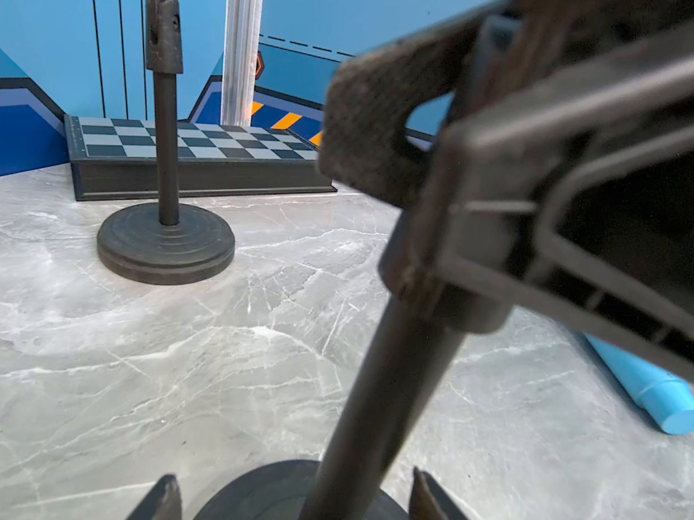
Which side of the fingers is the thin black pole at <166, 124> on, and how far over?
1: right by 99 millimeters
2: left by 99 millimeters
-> 2
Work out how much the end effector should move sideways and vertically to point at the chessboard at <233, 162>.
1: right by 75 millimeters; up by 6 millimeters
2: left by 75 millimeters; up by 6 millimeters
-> 2
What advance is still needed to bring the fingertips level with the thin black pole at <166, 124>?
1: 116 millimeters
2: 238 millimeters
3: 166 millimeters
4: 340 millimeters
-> 2
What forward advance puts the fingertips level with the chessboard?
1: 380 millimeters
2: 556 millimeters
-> 1
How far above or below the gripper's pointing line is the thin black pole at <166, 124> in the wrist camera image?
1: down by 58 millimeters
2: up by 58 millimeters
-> 2
